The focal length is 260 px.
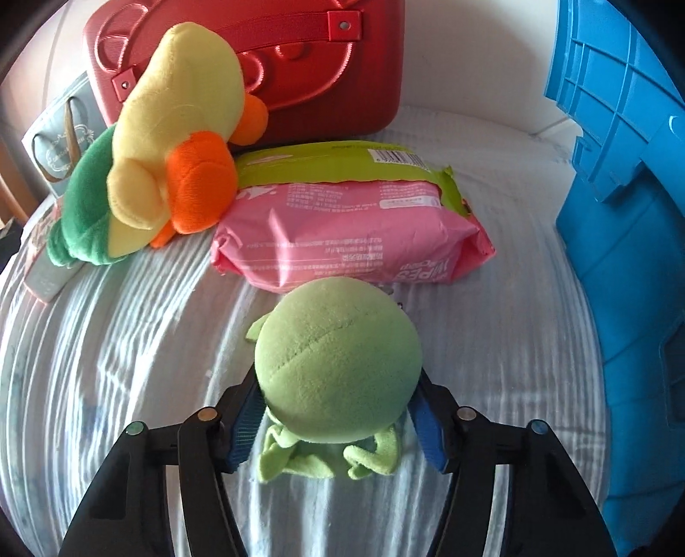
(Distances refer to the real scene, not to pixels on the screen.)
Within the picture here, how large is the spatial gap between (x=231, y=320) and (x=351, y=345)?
8.1cm

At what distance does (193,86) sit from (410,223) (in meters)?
0.122

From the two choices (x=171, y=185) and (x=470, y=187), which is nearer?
(x=171, y=185)

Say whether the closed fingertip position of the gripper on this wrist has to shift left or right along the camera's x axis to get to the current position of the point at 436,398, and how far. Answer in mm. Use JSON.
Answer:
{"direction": "right", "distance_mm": 34}

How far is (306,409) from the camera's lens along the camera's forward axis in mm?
81

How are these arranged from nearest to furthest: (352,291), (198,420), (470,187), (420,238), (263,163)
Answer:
1. (198,420)
2. (352,291)
3. (420,238)
4. (263,163)
5. (470,187)

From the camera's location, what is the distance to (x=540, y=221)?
0.178 meters

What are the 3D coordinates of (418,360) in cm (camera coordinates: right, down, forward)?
(3.0, 2.6, 9.3)

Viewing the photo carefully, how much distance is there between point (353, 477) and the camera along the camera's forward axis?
0.090 meters

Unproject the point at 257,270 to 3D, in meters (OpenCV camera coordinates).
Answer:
(-0.039, -0.010, 0.124)

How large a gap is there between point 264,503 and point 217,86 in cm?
19.4

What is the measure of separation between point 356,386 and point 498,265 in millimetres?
132

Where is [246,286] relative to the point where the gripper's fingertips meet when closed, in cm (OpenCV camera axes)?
(-5.4, -3.9, 1.7)

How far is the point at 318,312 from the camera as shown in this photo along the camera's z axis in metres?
0.088

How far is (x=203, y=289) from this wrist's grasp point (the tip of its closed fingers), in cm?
9.2

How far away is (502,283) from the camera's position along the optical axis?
0.146 meters

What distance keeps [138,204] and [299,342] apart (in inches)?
4.05

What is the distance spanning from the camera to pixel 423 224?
0.116 m

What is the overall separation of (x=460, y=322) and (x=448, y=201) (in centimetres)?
7.0

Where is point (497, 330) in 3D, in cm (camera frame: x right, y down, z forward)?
(9.0, 2.2, 13.0)

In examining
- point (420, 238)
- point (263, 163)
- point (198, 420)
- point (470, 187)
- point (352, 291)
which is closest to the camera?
point (198, 420)

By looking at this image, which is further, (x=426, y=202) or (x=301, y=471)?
(x=426, y=202)

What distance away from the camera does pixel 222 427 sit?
70 millimetres

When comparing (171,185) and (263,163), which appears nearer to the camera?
(171,185)

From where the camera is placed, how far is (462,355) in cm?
12.4

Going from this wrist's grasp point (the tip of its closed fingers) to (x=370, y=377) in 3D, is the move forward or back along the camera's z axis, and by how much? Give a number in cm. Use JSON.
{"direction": "back", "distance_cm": 4.6}

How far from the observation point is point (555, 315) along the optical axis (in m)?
0.133
